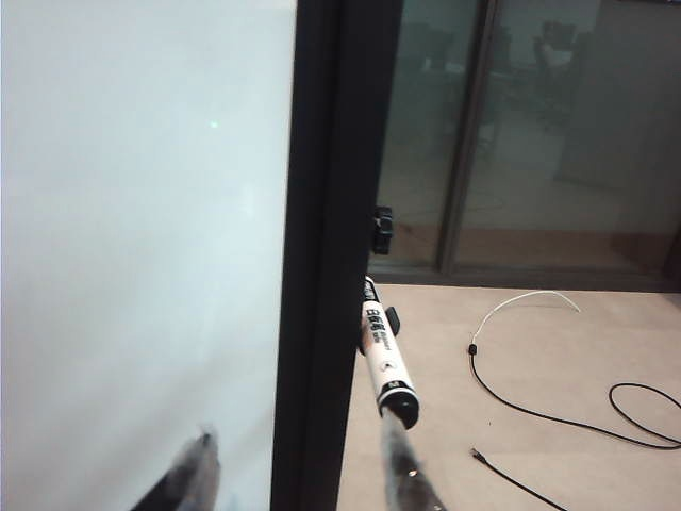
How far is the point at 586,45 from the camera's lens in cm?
170.0

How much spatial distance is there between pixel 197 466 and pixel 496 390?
154.8cm

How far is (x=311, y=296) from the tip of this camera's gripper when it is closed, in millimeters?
120

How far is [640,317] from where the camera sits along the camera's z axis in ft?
6.70

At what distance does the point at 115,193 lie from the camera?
0.20m

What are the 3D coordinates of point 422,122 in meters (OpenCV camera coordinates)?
(0.278, -0.477, 1.763)

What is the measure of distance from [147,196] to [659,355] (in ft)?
6.75

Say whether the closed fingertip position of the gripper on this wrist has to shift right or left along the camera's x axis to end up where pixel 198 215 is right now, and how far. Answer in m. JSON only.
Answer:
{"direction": "left", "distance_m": 0.053}

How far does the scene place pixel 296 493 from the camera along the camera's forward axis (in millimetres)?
269

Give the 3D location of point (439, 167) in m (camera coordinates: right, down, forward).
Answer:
(0.357, -0.330, 1.850)

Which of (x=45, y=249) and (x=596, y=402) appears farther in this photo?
(x=596, y=402)

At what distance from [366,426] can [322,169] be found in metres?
1.23

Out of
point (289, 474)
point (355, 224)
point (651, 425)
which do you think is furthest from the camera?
point (651, 425)

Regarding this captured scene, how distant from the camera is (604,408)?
1.49 meters

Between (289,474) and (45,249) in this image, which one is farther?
(289,474)

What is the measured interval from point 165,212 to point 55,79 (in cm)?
6.1

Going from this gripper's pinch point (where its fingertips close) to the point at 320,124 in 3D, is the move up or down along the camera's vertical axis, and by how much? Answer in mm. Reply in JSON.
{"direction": "up", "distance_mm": 87}

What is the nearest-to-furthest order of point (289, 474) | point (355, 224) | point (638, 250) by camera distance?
point (355, 224) → point (289, 474) → point (638, 250)

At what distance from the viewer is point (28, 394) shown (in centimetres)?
22.9

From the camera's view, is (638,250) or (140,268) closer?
(140,268)

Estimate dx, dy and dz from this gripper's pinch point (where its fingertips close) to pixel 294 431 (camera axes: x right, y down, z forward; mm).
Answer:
(-18, 55, 156)

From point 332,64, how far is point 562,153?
1.91 meters

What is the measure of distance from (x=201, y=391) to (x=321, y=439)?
0.06 meters

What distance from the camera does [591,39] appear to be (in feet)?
5.56

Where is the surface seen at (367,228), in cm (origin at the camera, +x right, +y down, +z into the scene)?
(0.9, -1.1, 19.7)

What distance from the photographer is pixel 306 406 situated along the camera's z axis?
0.24 m

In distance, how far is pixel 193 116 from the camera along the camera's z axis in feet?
0.61
